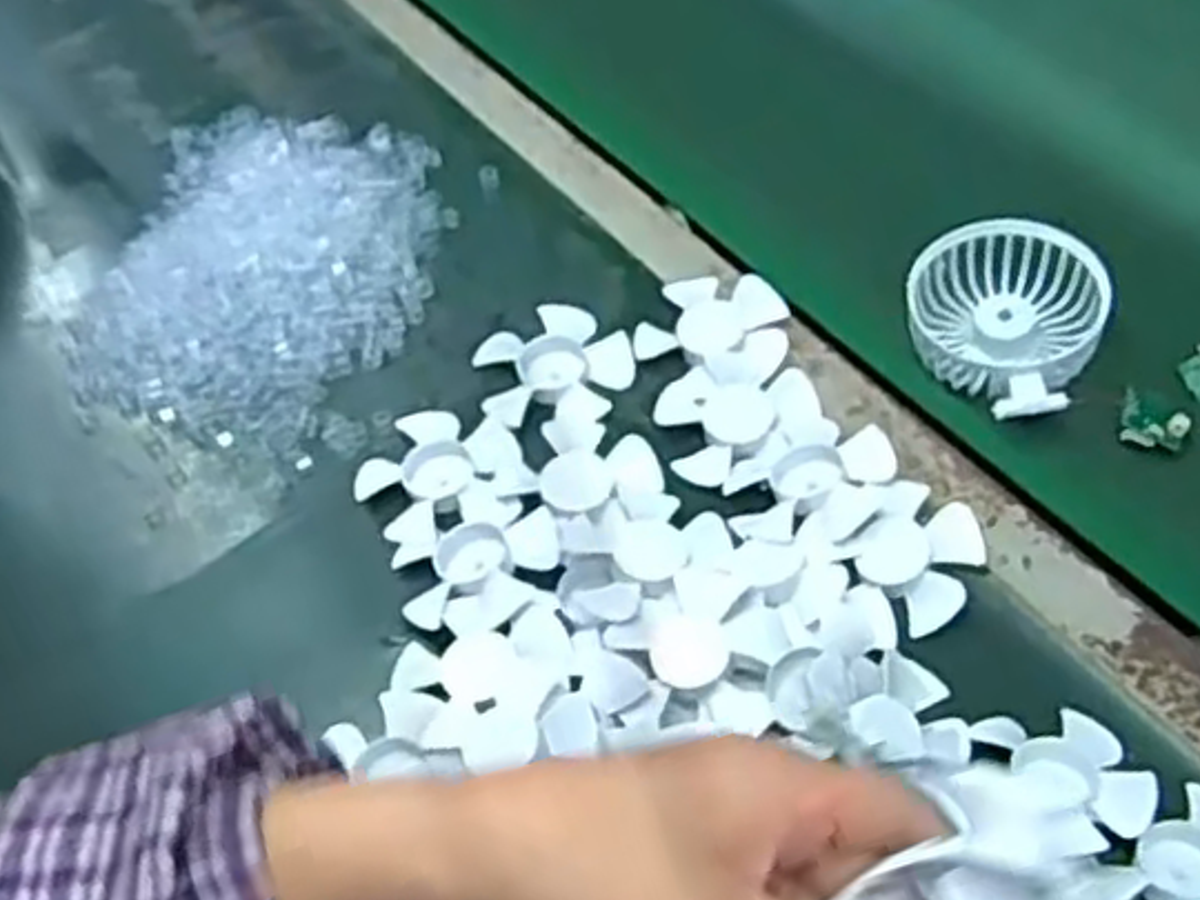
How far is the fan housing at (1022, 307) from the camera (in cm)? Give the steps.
Edge pixels: (906, 304), (1114, 304)
Real size ≈ 9.4 cm
Size in the image = 1114 - 906 = 208 px
Focal length ≈ 1360 px
Distance = focal length * real size / size in the image = 1360 * 9.4 / 208 = 61.5 cm
